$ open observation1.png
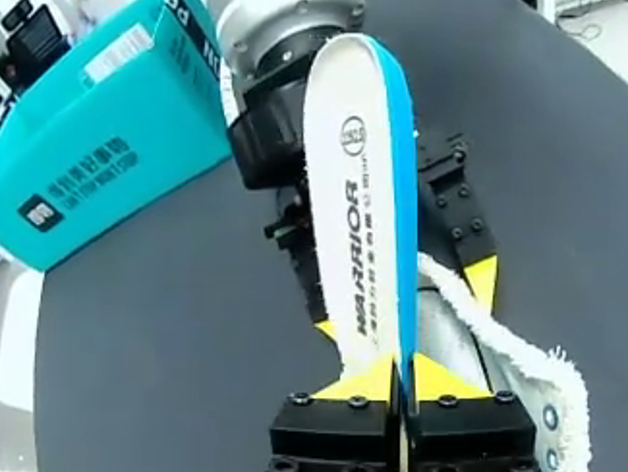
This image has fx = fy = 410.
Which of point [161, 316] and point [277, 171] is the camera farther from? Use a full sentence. From the camera's viewpoint, the farther of point [161, 316] and point [277, 171] is point [161, 316].
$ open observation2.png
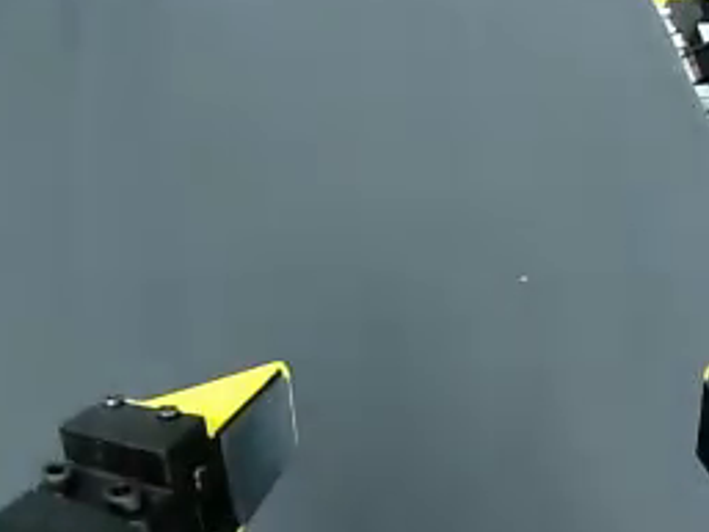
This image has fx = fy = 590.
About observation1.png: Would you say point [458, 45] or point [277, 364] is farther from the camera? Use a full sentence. As for point [458, 45] and point [277, 364], the farther away is point [458, 45].
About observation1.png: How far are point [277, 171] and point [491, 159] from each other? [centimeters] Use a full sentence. Point [491, 159] lies at a distance from point [277, 171] of about 18.0 cm.
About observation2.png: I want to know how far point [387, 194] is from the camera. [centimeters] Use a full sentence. The image puts point [387, 194] at a depth of 32.2 cm.
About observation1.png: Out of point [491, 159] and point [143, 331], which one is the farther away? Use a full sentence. Of point [491, 159] and point [143, 331], the more distant from the viewpoint is point [143, 331].
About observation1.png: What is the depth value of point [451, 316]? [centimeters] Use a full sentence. The distance between the lens and point [451, 316] is 21.0 cm.
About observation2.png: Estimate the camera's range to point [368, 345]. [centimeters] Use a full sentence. In camera coordinates, point [368, 345] has a depth of 30.8 cm.
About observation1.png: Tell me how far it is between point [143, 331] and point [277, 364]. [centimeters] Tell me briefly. Straight-line distance, point [143, 331] to point [277, 364]: 14.6 cm.
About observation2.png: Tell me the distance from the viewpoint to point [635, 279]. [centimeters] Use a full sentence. Looking through the camera, point [635, 279] is about 29.7 cm away.
